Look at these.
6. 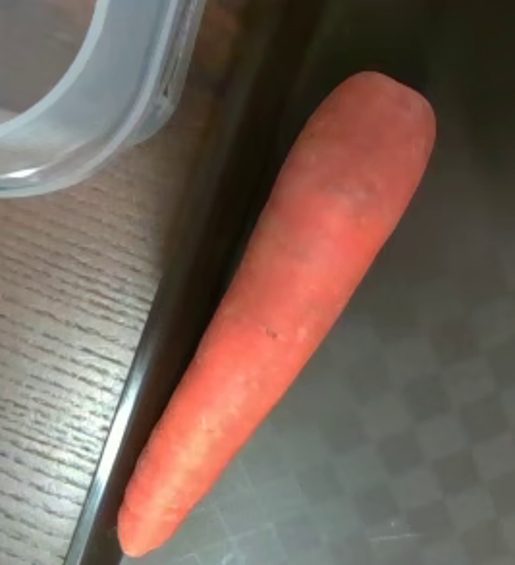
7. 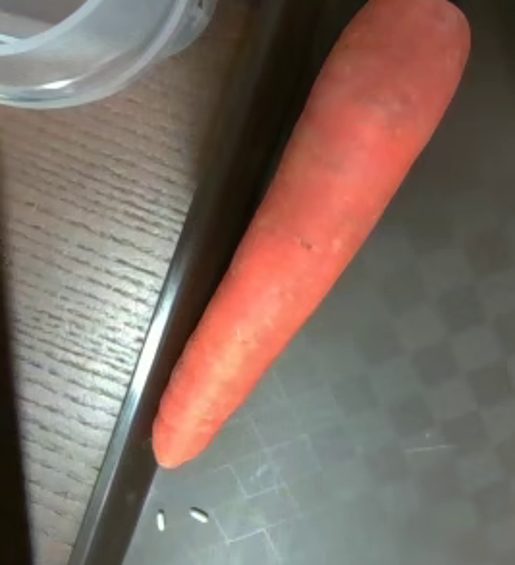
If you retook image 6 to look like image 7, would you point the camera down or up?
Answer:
down
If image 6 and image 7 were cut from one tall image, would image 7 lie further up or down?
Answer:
down
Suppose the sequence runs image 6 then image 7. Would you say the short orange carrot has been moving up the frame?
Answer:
yes
